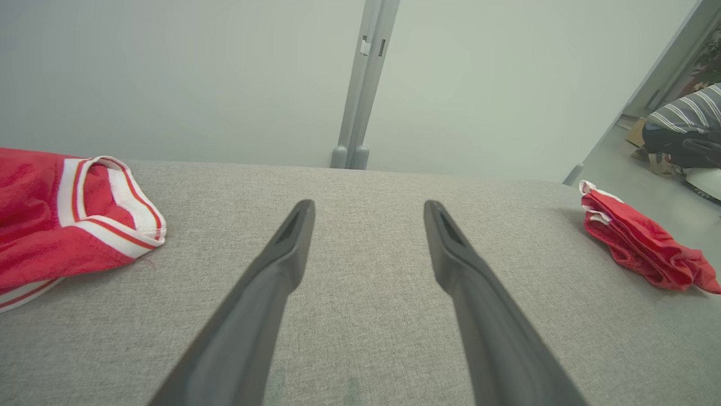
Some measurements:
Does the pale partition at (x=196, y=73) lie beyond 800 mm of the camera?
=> No.
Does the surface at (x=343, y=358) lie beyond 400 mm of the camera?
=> No.
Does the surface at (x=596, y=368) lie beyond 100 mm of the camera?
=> Yes.
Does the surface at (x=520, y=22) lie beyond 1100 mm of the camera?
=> No.
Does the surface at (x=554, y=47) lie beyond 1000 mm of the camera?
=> No.
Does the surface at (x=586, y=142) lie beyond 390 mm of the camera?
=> Yes.
